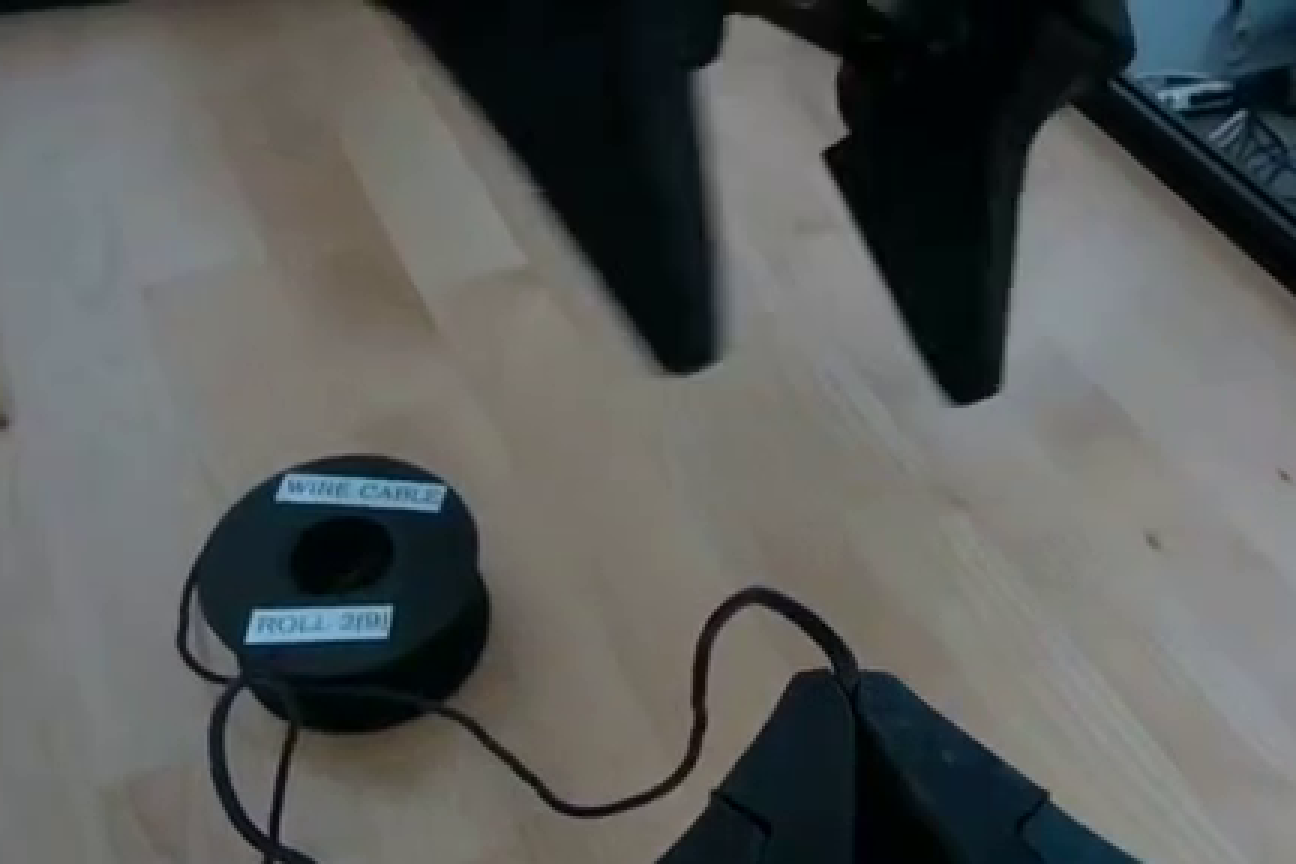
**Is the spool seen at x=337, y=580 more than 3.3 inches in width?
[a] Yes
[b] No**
[b]

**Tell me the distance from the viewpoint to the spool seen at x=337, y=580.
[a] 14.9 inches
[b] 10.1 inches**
[b]

